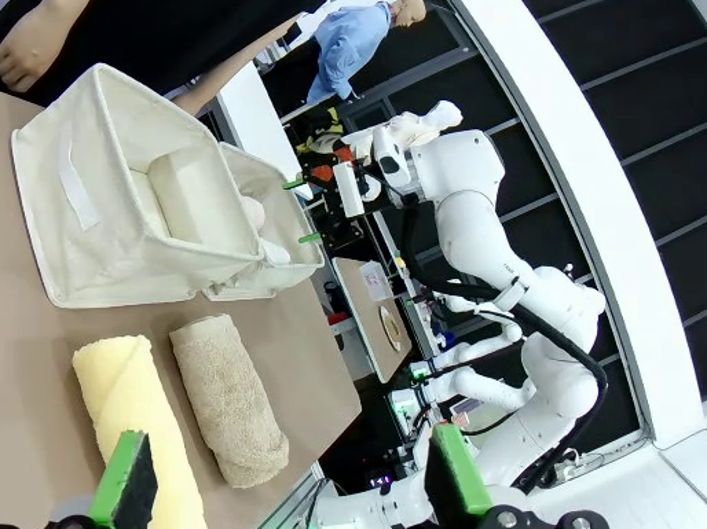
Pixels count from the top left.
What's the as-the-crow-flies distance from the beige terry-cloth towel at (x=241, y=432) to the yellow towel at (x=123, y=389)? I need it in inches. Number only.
7.2
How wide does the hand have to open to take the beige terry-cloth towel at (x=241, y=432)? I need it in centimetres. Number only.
8.8
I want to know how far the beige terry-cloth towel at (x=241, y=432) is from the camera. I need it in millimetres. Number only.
560
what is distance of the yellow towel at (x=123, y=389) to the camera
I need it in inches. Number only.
16.5
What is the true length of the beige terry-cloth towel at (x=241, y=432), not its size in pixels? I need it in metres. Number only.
0.204
